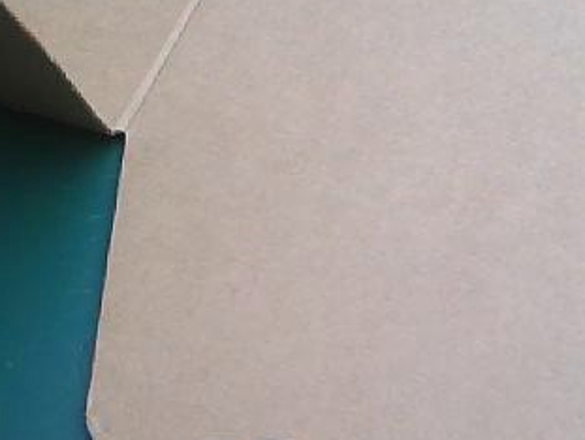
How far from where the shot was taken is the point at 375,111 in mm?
298

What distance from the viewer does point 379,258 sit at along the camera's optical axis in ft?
0.882

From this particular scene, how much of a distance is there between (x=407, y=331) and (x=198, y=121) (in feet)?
0.304

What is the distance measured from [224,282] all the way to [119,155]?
0.180 feet

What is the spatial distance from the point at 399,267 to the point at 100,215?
8.8cm

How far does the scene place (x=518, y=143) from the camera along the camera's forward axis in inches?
11.65

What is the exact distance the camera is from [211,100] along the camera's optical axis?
295 millimetres

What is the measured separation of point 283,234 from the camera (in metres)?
0.271

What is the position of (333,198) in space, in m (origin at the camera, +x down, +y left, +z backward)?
(-0.006, -0.012, -0.279)

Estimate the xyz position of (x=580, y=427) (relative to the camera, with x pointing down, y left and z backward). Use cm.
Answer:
(5.4, -7.5, -24.6)

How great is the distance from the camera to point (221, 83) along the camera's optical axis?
0.979 ft

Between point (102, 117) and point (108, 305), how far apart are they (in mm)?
66

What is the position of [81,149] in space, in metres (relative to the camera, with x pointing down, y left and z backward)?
(-0.022, 0.064, -0.282)

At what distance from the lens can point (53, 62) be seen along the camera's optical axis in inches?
9.33

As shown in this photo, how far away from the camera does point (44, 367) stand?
0.796 ft

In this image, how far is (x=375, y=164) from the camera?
287 mm

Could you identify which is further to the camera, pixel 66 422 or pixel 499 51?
pixel 499 51

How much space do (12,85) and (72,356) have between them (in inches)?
3.17
